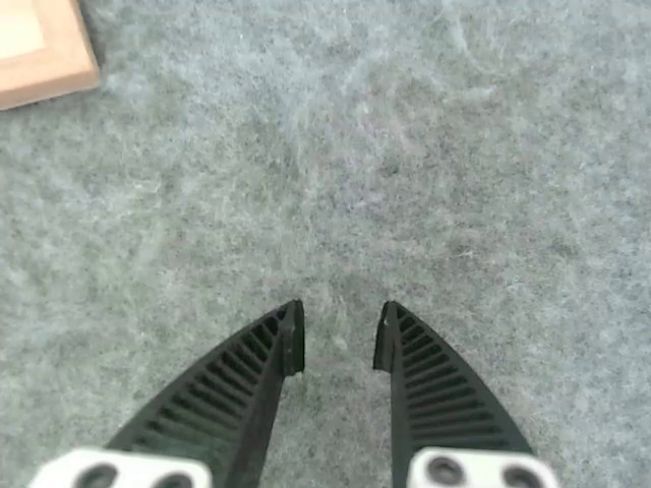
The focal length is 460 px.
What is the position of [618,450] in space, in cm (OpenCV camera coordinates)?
(9.9, 7.1, 15.2)

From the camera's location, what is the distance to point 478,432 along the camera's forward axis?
85 millimetres

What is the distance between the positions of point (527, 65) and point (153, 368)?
0.159 m

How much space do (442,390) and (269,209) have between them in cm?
7.5

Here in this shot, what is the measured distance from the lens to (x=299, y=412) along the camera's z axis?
13.7 cm

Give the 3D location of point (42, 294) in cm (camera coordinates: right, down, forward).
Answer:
(-7.8, 1.6, 13.1)

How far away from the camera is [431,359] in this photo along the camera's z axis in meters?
0.106

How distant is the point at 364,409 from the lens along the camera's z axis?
0.140 metres

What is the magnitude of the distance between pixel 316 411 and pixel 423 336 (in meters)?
0.045

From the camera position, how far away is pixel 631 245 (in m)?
0.162

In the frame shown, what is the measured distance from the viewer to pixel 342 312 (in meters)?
0.143

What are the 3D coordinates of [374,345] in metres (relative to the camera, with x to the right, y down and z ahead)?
(0.016, 0.032, 0.138)

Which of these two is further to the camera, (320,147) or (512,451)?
(320,147)

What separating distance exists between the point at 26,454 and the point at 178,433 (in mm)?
76

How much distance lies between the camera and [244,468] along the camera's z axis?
0.082 meters

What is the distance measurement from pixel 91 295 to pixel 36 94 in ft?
0.195

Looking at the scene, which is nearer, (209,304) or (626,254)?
(209,304)

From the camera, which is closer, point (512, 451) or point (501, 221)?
point (512, 451)

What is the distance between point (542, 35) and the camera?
166mm

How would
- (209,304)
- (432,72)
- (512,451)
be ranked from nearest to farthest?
(512,451), (209,304), (432,72)

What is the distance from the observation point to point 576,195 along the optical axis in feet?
0.528

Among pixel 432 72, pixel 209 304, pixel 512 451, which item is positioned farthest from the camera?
pixel 432 72
